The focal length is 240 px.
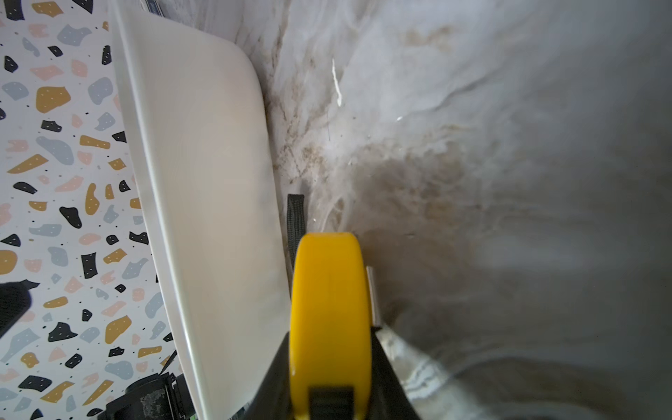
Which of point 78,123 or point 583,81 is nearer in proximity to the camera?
point 583,81

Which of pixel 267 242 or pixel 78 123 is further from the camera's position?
pixel 78 123

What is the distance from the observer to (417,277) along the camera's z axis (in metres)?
0.088

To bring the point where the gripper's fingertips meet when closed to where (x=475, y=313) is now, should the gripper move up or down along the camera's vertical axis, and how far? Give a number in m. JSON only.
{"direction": "up", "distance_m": 0.020}

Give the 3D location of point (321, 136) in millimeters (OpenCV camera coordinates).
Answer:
(-5, -33, 115)

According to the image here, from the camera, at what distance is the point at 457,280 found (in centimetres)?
7.7

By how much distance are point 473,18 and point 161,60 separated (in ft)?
0.380

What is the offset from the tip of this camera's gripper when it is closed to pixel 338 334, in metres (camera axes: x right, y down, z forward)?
(0.002, -0.020, -0.033)

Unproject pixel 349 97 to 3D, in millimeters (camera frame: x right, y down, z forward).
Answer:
(8, -43, 98)

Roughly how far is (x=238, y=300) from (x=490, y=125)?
13.3cm

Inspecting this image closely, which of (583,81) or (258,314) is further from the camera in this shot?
(258,314)

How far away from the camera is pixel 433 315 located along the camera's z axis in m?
0.086

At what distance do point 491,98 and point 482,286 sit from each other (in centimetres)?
5.0

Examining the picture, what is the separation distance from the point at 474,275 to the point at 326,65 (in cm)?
9.6

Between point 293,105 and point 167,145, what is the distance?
62mm

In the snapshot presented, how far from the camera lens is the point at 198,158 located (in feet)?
0.358

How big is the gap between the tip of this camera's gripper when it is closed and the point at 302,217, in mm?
66

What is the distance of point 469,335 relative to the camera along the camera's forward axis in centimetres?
7.8

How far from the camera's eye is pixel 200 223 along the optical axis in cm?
11.1

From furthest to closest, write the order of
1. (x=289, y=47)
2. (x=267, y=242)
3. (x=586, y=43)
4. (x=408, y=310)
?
1. (x=267, y=242)
2. (x=289, y=47)
3. (x=408, y=310)
4. (x=586, y=43)

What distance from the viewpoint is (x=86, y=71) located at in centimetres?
52.5

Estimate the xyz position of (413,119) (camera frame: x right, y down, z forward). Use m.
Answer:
(0.027, -0.028, 0.079)

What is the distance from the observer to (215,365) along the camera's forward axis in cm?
12.0

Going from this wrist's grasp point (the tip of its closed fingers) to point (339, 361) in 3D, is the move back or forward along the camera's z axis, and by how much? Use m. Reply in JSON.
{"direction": "back", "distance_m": 0.035}

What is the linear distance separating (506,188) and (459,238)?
1.9 cm

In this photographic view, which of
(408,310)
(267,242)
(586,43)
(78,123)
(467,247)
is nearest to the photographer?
(586,43)

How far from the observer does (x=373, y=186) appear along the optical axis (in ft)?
0.316
